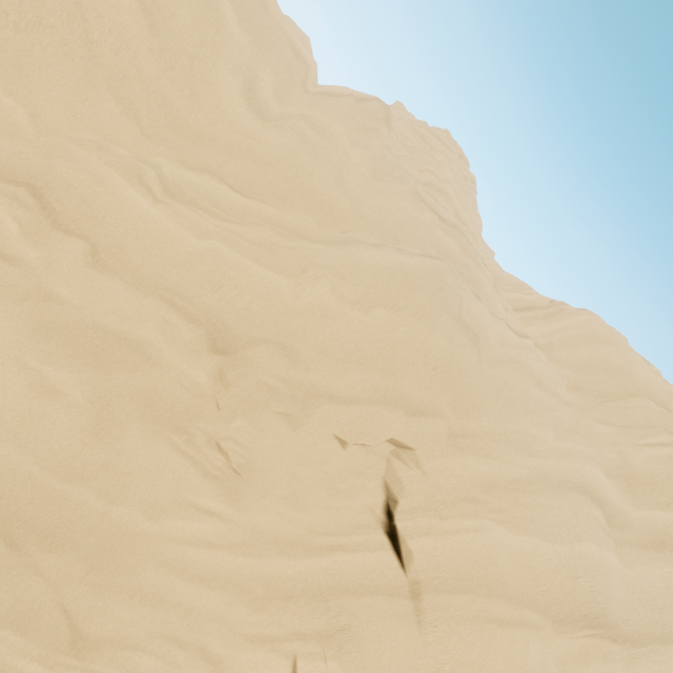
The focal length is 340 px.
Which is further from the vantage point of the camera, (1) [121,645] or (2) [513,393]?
(2) [513,393]

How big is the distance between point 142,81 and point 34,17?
5.81 feet

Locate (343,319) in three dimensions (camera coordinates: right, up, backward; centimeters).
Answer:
(15, 37, -720)

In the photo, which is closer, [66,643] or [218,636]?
[66,643]

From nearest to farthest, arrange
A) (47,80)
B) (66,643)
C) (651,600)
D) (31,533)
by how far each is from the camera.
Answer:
(31,533)
(66,643)
(47,80)
(651,600)

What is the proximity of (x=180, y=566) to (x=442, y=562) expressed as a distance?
521 cm

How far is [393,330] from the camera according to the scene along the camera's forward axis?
24.0ft

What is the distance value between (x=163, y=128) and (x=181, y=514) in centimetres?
835

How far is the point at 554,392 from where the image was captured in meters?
8.56

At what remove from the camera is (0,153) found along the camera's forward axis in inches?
224

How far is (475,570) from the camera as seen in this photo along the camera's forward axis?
6594mm

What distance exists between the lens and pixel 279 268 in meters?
7.02

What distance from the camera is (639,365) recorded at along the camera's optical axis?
10242mm

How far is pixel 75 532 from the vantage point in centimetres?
568

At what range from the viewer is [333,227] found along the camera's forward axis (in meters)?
8.61

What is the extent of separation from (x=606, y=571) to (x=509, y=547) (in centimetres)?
198

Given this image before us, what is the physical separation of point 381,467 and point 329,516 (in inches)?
65.7

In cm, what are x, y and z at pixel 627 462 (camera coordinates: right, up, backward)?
(716, -309, -828)

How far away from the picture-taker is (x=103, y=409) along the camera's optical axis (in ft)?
19.5

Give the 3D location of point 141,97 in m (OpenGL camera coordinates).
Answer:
(-4.14, 5.08, -7.14)

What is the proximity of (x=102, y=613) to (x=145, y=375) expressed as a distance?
439cm

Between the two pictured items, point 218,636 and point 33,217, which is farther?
point 218,636

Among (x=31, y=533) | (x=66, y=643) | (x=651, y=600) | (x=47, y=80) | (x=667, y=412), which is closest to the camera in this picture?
(x=31, y=533)
